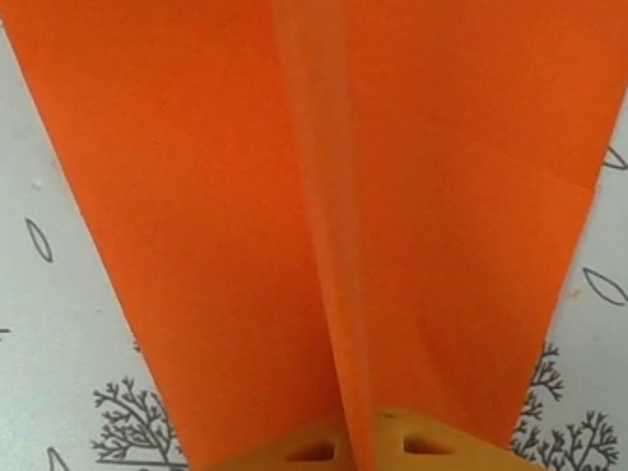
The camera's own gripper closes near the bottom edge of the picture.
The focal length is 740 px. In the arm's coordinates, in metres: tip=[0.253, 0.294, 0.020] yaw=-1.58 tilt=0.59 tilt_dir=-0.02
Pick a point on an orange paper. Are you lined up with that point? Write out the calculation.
Orange paper: pixel (328, 99)
Spot straight below the gripper: (368, 436)
Gap right in the picture ≈ -0.005 m
Gap up in the picture ≈ 0.046 m
Picture right, in the arm's axes = (cos(yaw), sin(yaw)) = (cos(-1.58), sin(-1.58)) = (-0.009, -1.000)
Picture up, in the arm's axes = (-sin(yaw), cos(yaw)) = (1.000, -0.009)
Move = gap right × picture right + gap up × picture up = -0.005 × (-0.009, -1.000) + 0.046 × (1.000, -0.009) = (0.046, 0.005) m
New position = tip + move = (0.253, 0.294) + (0.046, 0.005) = (0.299, 0.299) m
Distance to move = √(0.046² + 0.005²) = 0.046 m
Lined up (within 0.02 m)? 0.046 ≥ 0.02, so no
